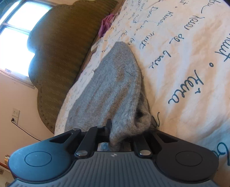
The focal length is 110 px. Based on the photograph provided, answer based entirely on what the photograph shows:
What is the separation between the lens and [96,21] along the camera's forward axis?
1129 millimetres

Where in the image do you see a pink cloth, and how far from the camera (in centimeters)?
(106, 24), 63.3 centimeters

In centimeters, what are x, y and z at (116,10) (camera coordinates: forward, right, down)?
(94.8, 2.8, -98.9)

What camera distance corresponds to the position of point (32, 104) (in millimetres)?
840

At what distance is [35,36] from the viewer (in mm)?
790

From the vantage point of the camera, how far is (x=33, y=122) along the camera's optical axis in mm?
817

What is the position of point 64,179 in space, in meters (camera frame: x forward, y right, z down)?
(0.034, -0.023, 0.038)

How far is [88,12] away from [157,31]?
142.3 cm

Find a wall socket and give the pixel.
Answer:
[15, 115]

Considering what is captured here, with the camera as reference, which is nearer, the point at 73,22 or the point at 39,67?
the point at 39,67

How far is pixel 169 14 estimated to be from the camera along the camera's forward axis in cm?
12.6

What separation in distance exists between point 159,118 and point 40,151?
4.12 inches

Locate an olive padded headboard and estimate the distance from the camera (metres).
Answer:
(65,50), 0.964 metres

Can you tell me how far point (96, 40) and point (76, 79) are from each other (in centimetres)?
47.5

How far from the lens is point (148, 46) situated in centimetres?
15.6

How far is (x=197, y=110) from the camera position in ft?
0.218

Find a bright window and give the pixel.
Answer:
(18, 36)

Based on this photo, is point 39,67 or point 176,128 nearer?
point 176,128

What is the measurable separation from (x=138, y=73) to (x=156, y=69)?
2.6cm

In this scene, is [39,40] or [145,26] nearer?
[145,26]

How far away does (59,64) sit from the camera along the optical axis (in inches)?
37.15
